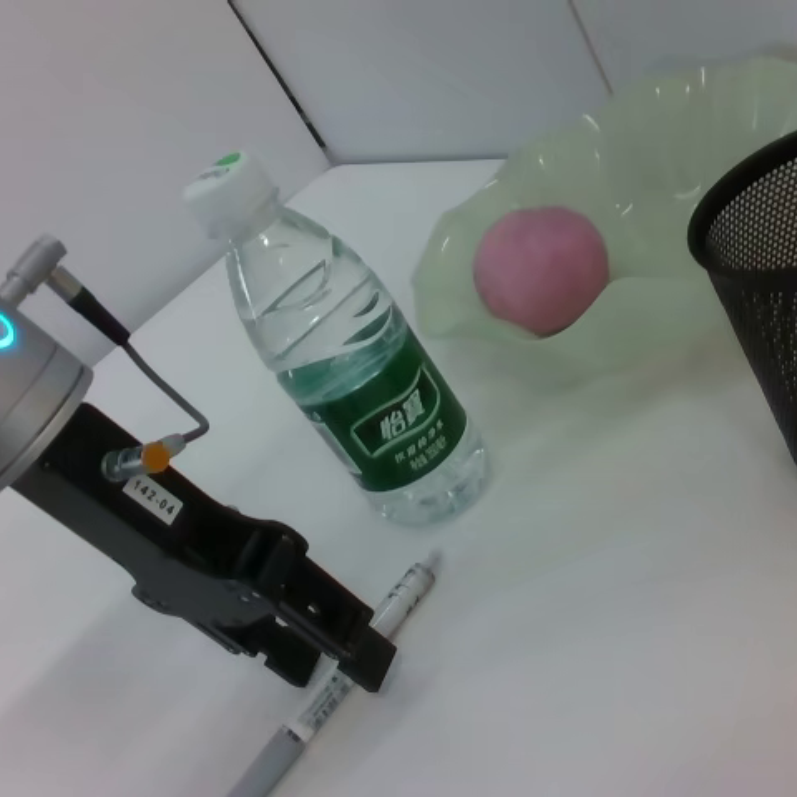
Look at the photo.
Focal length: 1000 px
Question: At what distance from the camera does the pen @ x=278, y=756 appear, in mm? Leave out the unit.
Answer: 381

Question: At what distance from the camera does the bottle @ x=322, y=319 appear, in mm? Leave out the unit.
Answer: 396

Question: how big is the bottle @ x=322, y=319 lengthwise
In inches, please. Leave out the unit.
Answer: 7.1

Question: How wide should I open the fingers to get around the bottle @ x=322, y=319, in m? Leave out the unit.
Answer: 0.057

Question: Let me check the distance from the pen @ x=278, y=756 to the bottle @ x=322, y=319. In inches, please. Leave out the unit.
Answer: 6.6

